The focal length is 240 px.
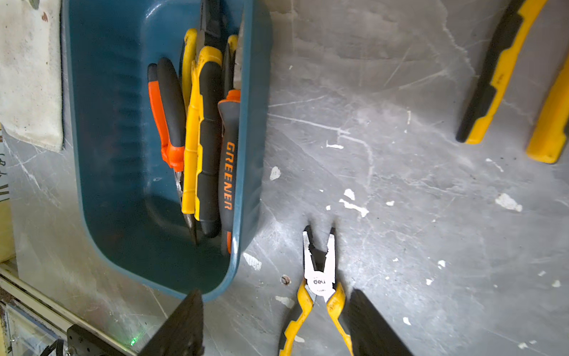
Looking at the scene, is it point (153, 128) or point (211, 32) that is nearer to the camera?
point (211, 32)

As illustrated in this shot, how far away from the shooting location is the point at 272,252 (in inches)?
9.36

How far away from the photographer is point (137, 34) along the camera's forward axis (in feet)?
0.710

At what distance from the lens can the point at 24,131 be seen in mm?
308

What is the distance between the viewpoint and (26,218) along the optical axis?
14.21 inches

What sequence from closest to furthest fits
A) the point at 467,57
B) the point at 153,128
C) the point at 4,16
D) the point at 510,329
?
1. the point at 467,57
2. the point at 510,329
3. the point at 153,128
4. the point at 4,16

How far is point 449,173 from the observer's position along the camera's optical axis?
0.180 meters

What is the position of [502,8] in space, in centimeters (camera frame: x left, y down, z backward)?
(-13.3, -9.8, -15.2)

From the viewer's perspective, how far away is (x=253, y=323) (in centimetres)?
26.2

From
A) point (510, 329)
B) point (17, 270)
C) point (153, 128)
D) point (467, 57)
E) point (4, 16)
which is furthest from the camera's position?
point (17, 270)

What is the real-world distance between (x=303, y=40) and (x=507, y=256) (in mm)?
206

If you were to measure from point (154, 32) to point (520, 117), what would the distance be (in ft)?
0.969

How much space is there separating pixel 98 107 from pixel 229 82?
13.3 centimetres

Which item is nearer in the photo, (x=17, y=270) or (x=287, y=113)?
(x=287, y=113)

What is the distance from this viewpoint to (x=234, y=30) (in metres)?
0.196

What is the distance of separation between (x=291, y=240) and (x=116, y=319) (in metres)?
0.297

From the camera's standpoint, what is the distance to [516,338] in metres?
0.190

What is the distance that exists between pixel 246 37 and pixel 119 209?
0.206 metres

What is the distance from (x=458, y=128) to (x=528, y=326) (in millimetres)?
139

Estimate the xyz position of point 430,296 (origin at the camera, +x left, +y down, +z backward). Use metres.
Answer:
(-0.113, 0.086, -0.201)

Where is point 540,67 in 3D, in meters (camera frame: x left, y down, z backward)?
(-0.155, -0.063, -0.154)

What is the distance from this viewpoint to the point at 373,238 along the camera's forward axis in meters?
0.205
